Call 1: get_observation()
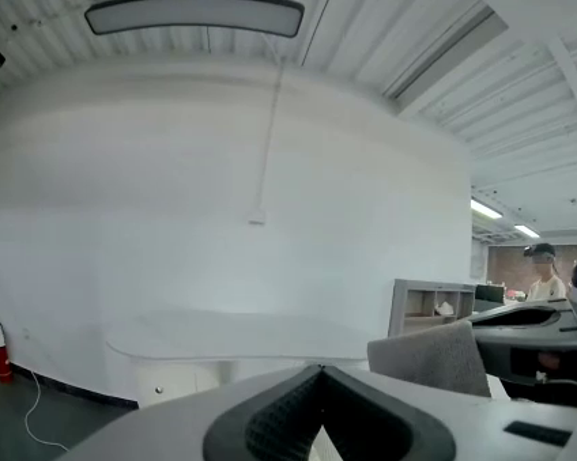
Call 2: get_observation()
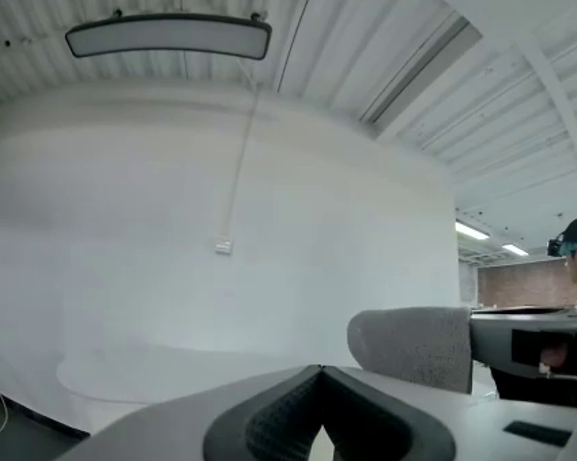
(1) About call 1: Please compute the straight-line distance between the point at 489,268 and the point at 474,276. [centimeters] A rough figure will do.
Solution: ~84 cm
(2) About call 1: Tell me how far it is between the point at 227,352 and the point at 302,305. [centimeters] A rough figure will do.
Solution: ~66 cm
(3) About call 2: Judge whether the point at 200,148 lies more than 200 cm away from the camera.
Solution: no
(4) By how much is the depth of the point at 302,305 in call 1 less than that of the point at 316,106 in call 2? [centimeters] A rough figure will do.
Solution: 37 cm
